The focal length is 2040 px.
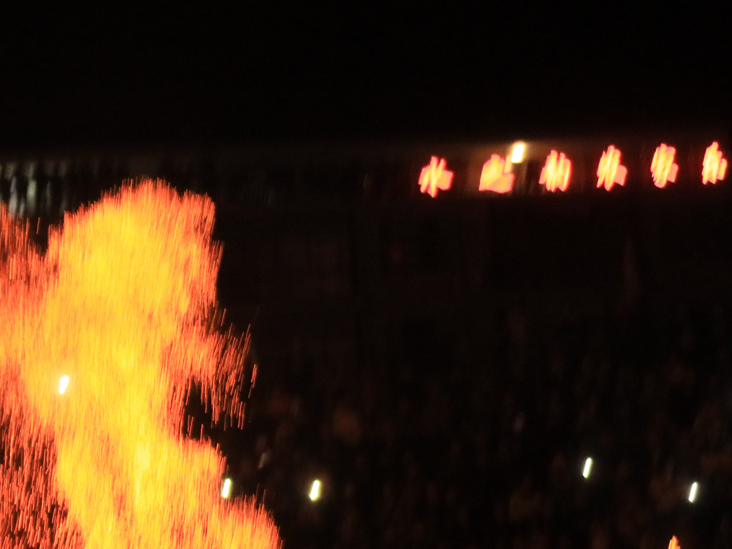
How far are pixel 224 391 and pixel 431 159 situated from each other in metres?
12.7

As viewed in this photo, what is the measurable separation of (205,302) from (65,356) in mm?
13053

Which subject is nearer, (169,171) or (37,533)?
(37,533)

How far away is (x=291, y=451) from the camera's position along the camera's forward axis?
2054cm

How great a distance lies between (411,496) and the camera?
18784 millimetres

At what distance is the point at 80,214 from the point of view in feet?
130

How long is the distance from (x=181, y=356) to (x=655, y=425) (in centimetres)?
1015

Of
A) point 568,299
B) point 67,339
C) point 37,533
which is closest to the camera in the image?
point 37,533

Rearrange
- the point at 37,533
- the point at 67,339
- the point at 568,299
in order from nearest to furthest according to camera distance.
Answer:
the point at 37,533 < the point at 67,339 < the point at 568,299

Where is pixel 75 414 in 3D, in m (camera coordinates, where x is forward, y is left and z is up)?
(24.31, 3.49, -1.68)

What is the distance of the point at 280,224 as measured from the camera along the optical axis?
137 feet

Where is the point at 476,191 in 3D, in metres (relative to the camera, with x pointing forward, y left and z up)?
(42.30, -2.22, 1.69)

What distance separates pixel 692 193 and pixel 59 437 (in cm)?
2283

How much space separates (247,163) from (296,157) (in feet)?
3.40

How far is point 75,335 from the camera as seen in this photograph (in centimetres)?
2768

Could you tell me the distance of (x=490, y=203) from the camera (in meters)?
42.0

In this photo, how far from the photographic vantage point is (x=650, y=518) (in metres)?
18.4

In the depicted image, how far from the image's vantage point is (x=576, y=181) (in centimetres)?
4236

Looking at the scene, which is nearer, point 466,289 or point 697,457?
point 697,457

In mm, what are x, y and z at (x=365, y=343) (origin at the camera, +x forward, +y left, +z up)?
(41742, 18, -1398)

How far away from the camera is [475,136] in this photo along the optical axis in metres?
43.2

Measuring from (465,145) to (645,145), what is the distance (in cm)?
364

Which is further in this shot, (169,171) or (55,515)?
(169,171)
